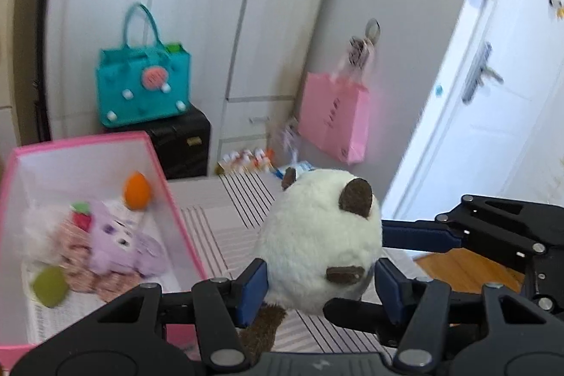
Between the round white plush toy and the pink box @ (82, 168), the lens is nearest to the round white plush toy.
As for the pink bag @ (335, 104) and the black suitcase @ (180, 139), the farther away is the pink bag.
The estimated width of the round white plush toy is 0.054 metres.
